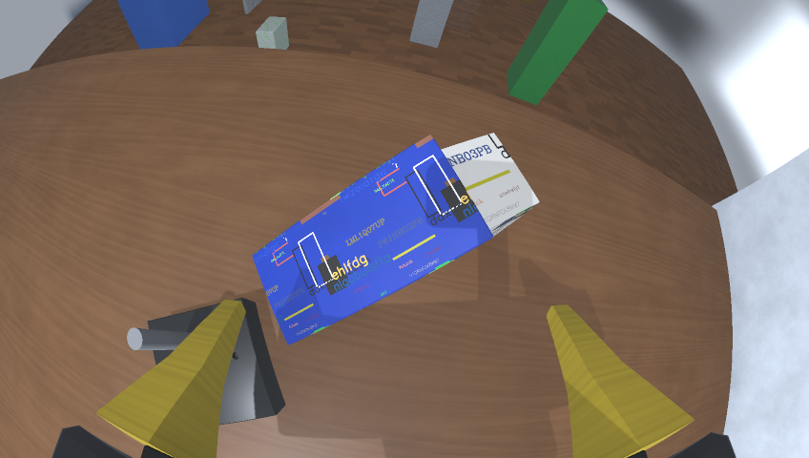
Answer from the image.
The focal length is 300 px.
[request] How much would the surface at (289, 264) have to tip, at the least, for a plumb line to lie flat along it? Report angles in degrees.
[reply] 60 degrees
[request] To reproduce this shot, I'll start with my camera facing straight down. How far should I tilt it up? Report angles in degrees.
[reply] 22 degrees
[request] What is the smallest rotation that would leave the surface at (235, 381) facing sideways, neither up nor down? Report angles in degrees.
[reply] 90 degrees
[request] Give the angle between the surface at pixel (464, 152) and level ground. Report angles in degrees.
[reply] 0 degrees
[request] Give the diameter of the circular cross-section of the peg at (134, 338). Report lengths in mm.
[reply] 10 millimeters
